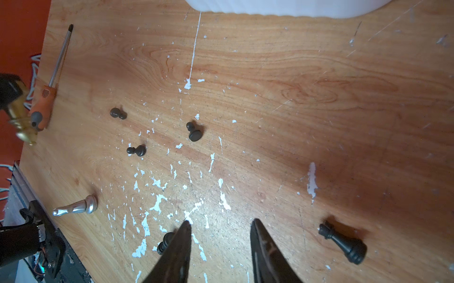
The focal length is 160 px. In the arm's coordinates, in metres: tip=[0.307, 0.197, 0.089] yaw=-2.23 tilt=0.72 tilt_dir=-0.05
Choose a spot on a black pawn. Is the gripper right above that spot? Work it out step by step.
Black pawn: pixel (194, 133)
Spot straight below the gripper: (256, 198)
Gap right in the image ≈ -0.068 m
Gap up in the image ≈ 0.066 m
Image right, in the arm's axes = (cos(yaw), sin(yaw)) = (cos(-2.23), sin(-2.23)) = (-0.612, -0.790)
Image up, in the arm's axes = (-sin(yaw), cos(yaw)) = (0.790, -0.612)
Move = gap right · image right + gap up · image up = -0.068 · (-0.612, -0.790) + 0.066 · (0.790, -0.612) = (0.094, 0.013) m
Goal = tip + move = (0.307, 0.197) + (0.094, 0.013) = (0.401, 0.210) m
Distance to move = √(0.094² + 0.013²) = 0.095 m
Lined up (within 0.02 m)? 0.095 ≥ 0.02, so no
